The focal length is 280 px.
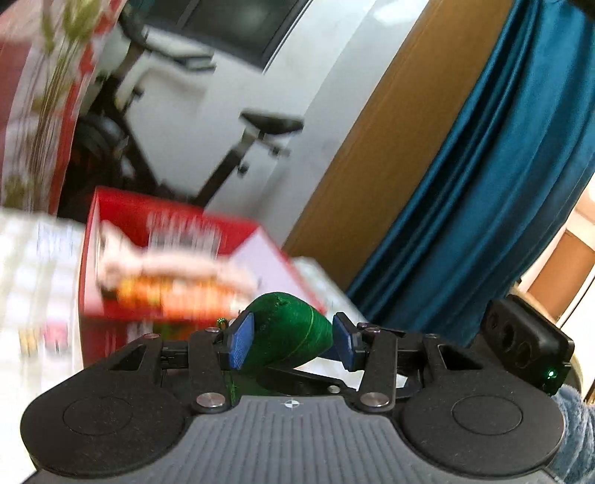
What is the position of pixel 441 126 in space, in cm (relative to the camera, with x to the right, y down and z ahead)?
(50.6, -42.8, 78.0)

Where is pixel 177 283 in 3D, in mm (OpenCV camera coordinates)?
(-154, 41, 347)

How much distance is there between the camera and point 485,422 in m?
0.042

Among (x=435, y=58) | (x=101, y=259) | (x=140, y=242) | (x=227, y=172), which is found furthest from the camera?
(x=227, y=172)

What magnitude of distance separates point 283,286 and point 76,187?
39.69 inches

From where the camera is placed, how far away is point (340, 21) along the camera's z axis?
101.7 cm

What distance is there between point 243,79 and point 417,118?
80.7 centimetres

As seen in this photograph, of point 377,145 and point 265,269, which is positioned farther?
point 377,145

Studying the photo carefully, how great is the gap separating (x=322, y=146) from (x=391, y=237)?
43.2 centimetres

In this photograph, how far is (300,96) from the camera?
47.47 inches

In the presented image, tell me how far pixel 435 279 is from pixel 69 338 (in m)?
0.890

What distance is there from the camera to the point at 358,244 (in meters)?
0.962

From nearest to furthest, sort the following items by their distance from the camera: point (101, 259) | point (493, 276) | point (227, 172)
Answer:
point (101, 259)
point (493, 276)
point (227, 172)

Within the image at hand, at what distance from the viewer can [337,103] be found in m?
1.020

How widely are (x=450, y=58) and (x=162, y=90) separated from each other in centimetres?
118.8

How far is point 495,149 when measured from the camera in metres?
0.657

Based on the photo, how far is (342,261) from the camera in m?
0.986

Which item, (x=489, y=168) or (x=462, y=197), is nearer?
(x=489, y=168)

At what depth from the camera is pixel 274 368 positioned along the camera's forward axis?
14.9cm

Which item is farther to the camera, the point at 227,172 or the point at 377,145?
the point at 227,172

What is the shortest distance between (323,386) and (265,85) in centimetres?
132.5

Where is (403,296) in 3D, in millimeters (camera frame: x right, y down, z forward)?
(377, 152, 891)

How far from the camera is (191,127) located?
3.759ft
